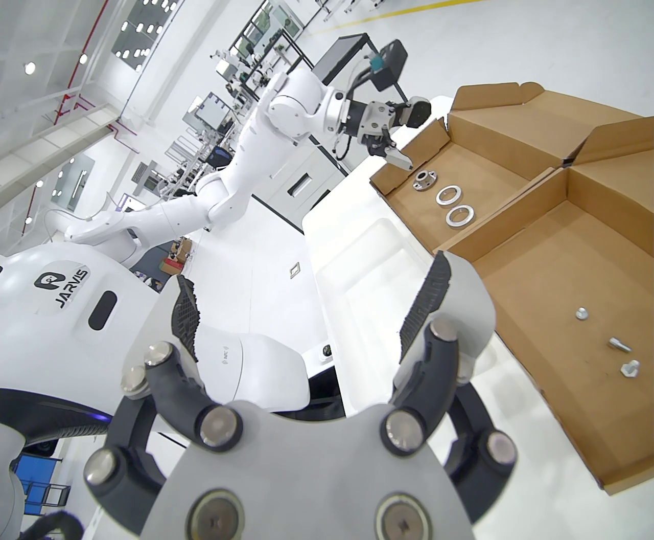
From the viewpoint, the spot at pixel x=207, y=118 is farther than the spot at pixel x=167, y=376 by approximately 4.7 metres.
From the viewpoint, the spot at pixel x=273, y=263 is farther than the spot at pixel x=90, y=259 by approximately 2.4 metres.
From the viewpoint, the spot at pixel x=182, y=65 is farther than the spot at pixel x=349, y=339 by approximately 4.0 metres.
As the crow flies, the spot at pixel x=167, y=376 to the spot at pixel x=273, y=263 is 2.7 metres.
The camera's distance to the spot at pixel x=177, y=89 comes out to 4.8 metres.
